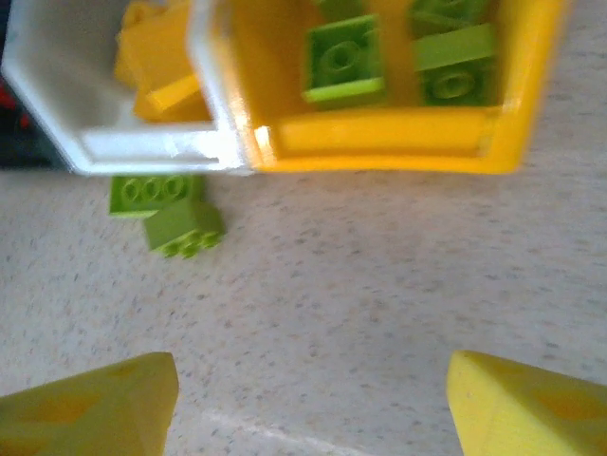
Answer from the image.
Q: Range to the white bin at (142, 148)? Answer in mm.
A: 201
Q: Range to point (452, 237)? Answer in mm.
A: 181
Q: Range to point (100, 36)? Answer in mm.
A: 227
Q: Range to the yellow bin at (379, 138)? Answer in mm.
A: 158
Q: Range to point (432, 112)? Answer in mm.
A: 146
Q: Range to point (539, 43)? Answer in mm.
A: 116
